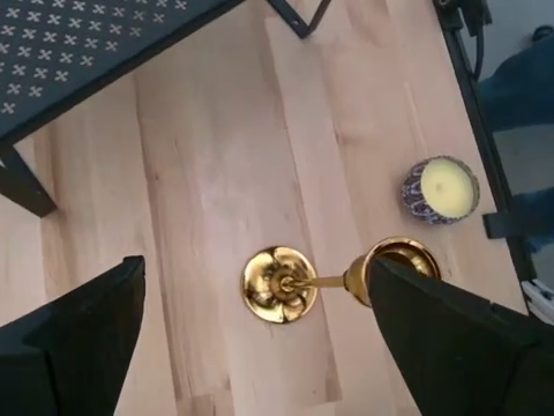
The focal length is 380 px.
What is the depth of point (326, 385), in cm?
31.9
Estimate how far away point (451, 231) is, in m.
0.361
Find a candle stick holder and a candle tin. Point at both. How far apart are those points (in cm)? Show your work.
Candle stick holder: pixel (282, 283), depth ≈ 32.3 cm
Candle tin: pixel (423, 212), depth ≈ 33.4 cm
Offset in the image plane ≈ 14.2 cm
Depth offset = 33.4 − 32.3 = 1.1 cm
Total distance = √(offset in the image plane² + depth offset²) = √(14.2² + 1.1²) = 14.2 cm
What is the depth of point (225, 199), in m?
0.341
